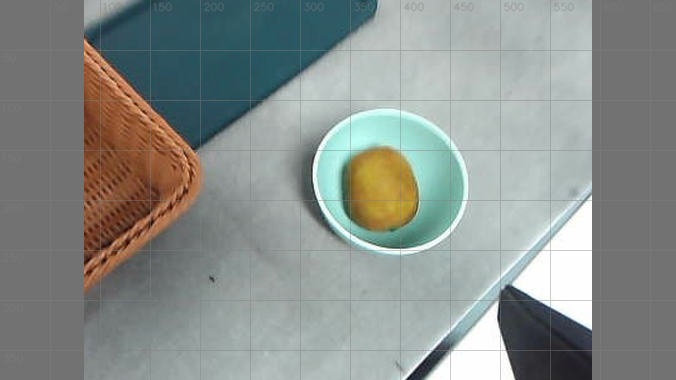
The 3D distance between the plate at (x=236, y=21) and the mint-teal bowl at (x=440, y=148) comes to 23.6 cm.
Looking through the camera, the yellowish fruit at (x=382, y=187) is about 44.5 cm away.
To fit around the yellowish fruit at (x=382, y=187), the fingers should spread 5.7 cm.
